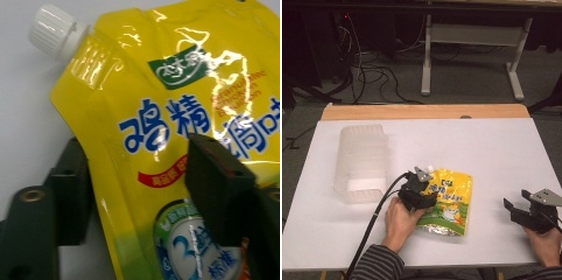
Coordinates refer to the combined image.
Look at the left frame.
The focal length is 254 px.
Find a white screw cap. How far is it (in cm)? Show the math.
Pixel: (53, 29)
Edge pixels: (34, 19), (78, 46)
Size in pixels = sqrt((78 - 34)^2 + (46 - 19)^2) = 52 px
Physical size ≈ 2.2 cm
Depth = focal length * physical size / size in pixels = 254 * 2.2 / 52 = 10.7 cm
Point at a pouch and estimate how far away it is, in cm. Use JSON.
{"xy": [219, 117], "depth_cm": 11.9}
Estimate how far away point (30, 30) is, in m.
0.113
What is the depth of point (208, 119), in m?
0.118
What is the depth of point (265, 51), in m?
0.135
